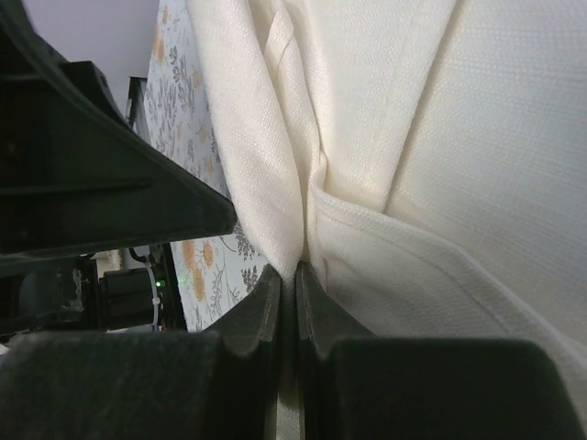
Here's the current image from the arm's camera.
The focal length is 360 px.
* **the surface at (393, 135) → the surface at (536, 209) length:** 4.6 cm
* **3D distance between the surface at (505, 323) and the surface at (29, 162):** 15.8 cm
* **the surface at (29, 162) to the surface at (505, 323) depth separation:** 4.2 cm
